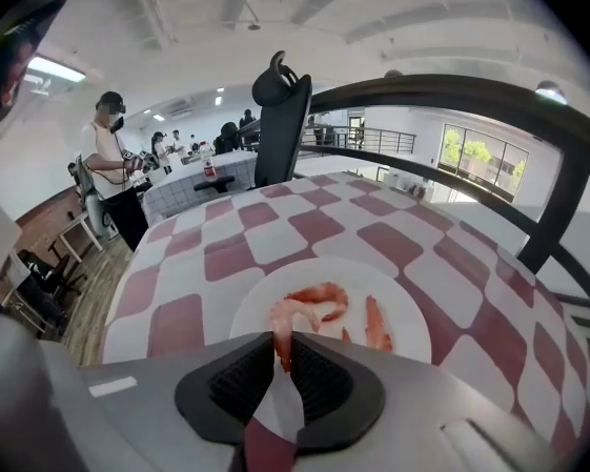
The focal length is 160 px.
1. Given 50 mm, is the white plate at [409, 320] nearer the camera than that?
no
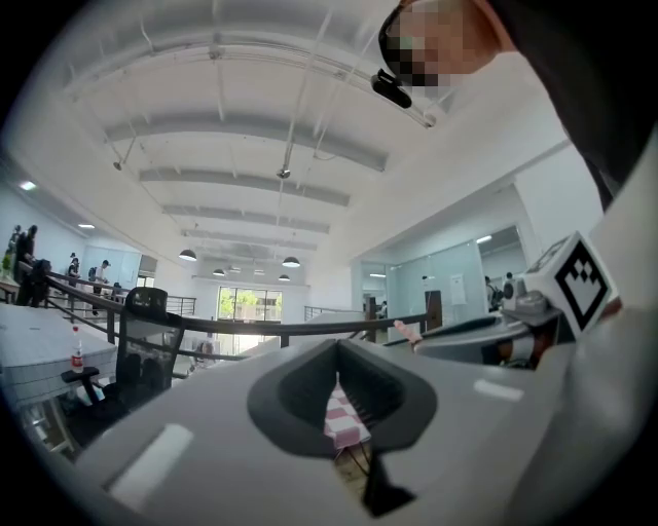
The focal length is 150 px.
2. Given 3000 mm, is the spot at pixel [251, 283] nearer the camera than that?
no
